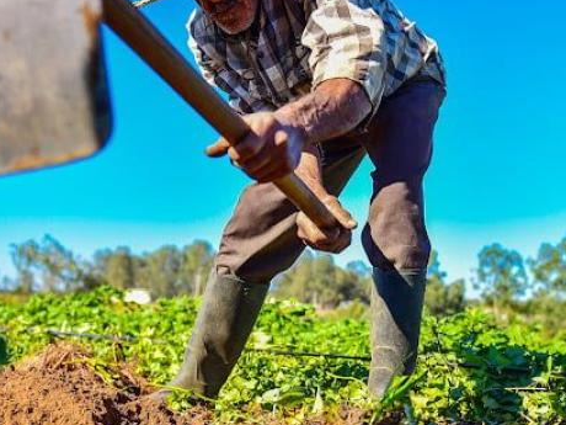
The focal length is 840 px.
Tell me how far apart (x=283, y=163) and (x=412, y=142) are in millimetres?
903

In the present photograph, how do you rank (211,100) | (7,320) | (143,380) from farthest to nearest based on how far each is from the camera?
1. (7,320)
2. (143,380)
3. (211,100)

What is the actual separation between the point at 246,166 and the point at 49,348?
7.55ft

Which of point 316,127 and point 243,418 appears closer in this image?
point 316,127

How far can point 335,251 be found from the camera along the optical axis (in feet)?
8.50

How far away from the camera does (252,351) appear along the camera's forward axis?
3776mm

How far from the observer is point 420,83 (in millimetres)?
2860

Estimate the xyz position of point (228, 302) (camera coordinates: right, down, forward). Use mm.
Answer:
(-198, 330, 3121)

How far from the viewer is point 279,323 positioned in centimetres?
673

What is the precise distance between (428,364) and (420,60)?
1052mm

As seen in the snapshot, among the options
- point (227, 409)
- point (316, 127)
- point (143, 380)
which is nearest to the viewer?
point (316, 127)

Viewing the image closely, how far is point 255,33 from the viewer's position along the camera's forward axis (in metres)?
2.91

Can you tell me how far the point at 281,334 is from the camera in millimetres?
5923

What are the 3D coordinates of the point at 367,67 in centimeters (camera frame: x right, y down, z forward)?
(24, -41, 233)

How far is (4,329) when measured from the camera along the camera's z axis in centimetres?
509

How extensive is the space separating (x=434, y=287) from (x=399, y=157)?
12.9m

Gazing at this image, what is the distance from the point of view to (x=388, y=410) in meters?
2.02

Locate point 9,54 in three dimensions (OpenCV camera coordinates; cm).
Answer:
(-46, -26, 146)

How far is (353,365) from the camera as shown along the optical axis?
12.0 feet

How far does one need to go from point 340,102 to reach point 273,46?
0.70 meters

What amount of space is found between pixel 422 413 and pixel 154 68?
120 cm

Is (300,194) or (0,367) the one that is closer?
(300,194)

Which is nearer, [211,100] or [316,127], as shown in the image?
[211,100]
